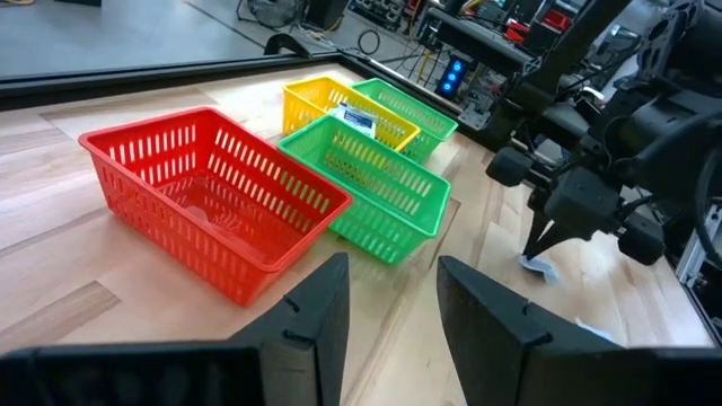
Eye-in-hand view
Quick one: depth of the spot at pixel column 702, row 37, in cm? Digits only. 28.1
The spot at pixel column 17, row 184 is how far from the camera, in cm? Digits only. 26.4
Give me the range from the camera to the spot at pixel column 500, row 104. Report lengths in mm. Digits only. 720
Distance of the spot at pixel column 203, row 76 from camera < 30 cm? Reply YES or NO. NO.
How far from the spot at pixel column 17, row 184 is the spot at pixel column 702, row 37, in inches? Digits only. 20.8
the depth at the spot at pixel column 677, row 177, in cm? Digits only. 27.6
